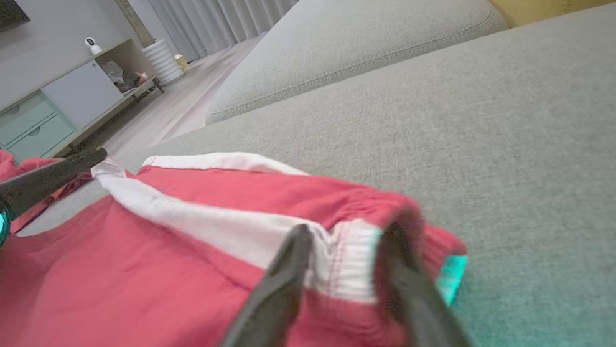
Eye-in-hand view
Identify the one closer to the camera: the point at x=347, y=2 or the point at x=131, y=324. Use a full sentence.
Answer:
Of the point at x=347, y=2 and the point at x=131, y=324, nearest the camera position is the point at x=131, y=324.
Identify the one closer to the camera: the point at x=268, y=67 or the point at x=75, y=12. Use a full sentence.
Answer:
Of the point at x=268, y=67 and the point at x=75, y=12, nearest the camera position is the point at x=268, y=67.
Identify the one closer to the camera: the point at x=225, y=12 or the point at x=34, y=339. Use a full sentence.
Answer:
Of the point at x=225, y=12 and the point at x=34, y=339, nearest the camera position is the point at x=34, y=339.
4.4 cm: is the point at x=580, y=217 farther than that from the camera? (yes/no)
Answer:
yes
Q: distance between the point at x=225, y=12 and the point at x=268, y=67? Use a full sentence.
Answer:
The straight-line distance between the point at x=225, y=12 and the point at x=268, y=67 is 353 cm.
Please determine how far apart the point at x=34, y=339 and the point at x=580, y=217 are. Use a full sentence.
Answer:
distance from the point at x=34, y=339 to the point at x=580, y=217 is roughly 25 cm
